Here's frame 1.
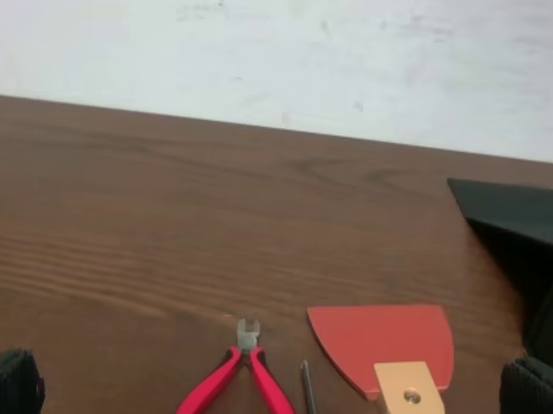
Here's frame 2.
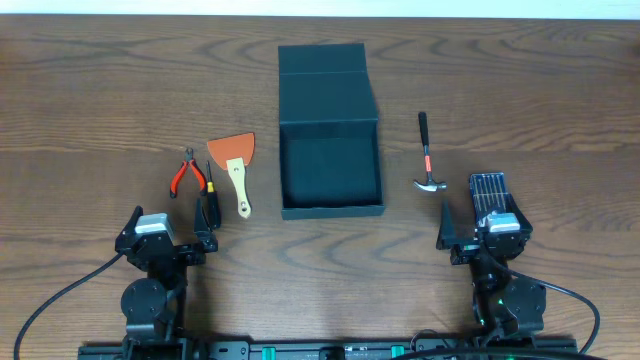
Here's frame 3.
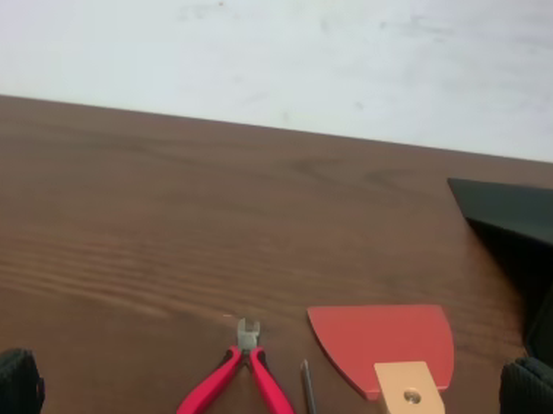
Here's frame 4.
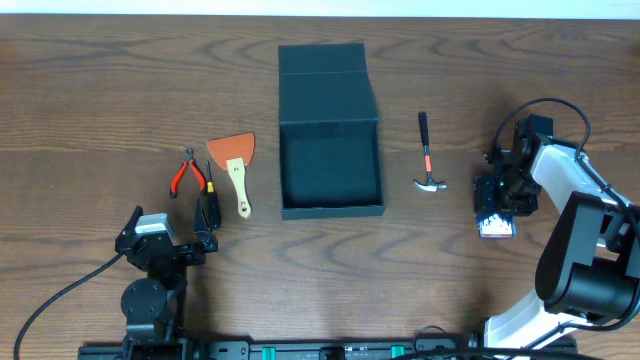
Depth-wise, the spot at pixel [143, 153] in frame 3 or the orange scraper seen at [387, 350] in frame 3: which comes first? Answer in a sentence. Looking at the spot at pixel [143, 153] in frame 3 and the orange scraper seen at [387, 350] in frame 3, the camera sits closer to the orange scraper seen at [387, 350] in frame 3.
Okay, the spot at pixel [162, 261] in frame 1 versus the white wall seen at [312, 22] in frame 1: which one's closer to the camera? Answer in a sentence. Between the spot at pixel [162, 261] in frame 1 and the white wall seen at [312, 22] in frame 1, the lens is nearest to the spot at pixel [162, 261] in frame 1.
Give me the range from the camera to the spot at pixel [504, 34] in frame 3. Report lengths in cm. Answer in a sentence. The spot at pixel [504, 34] in frame 3 is at a depth of 52.3 cm.
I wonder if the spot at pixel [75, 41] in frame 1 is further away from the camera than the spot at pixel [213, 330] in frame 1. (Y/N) Y
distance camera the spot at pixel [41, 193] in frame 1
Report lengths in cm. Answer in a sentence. From the lens, the spot at pixel [41, 193] in frame 1 is about 45.7 cm away.
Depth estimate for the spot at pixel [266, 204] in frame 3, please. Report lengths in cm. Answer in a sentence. In camera coordinates, the spot at pixel [266, 204] in frame 3 has a depth of 46.5 cm.
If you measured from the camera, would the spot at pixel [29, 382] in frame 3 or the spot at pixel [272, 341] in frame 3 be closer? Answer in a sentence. Weighing the spot at pixel [29, 382] in frame 3 against the spot at pixel [272, 341] in frame 3 for camera distance, the nearer is the spot at pixel [29, 382] in frame 3.
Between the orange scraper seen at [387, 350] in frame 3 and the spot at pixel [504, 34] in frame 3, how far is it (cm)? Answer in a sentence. Going straight from the spot at pixel [504, 34] in frame 3 to the orange scraper seen at [387, 350] in frame 3 covers 40.2 cm.
